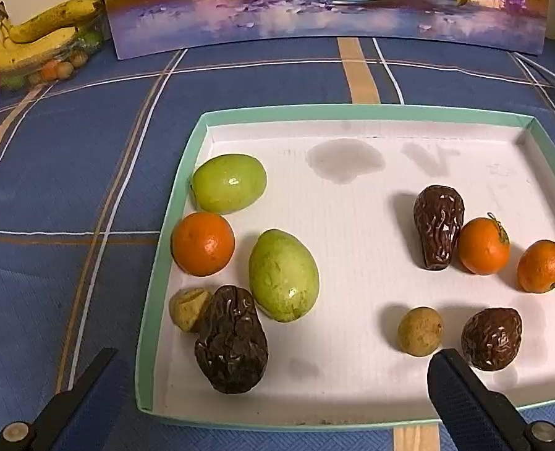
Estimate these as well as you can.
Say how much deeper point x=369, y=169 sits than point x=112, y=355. 18.4 centimeters.
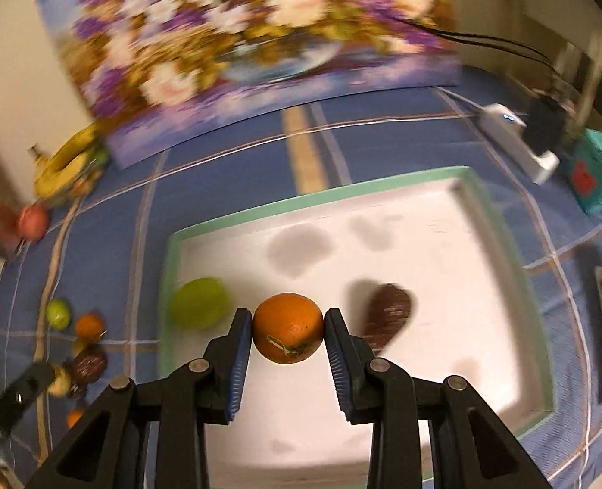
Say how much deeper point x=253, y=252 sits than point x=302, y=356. 12.5 centimeters.
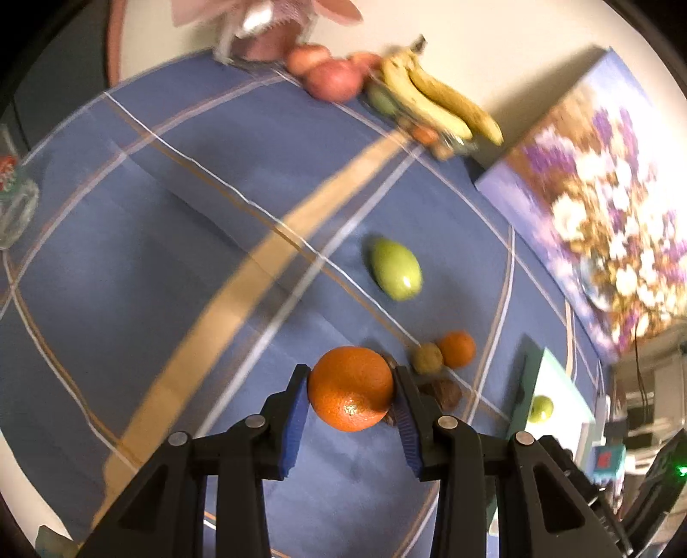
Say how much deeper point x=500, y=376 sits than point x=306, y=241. 4.3 centimeters.
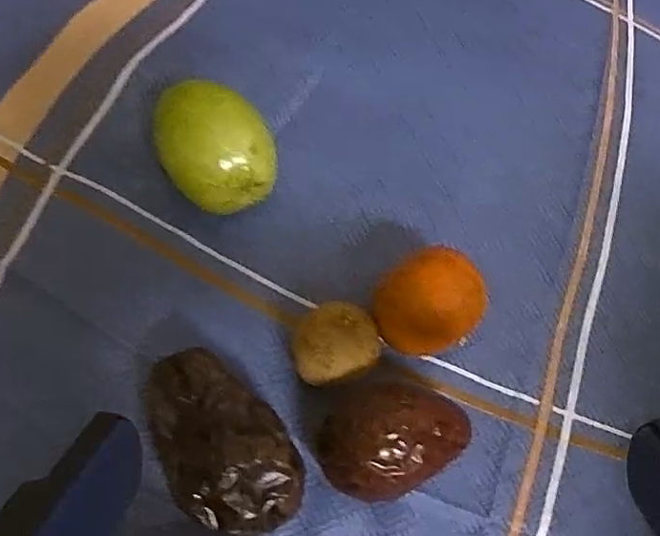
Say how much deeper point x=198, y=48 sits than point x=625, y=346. 3.2 centimeters.
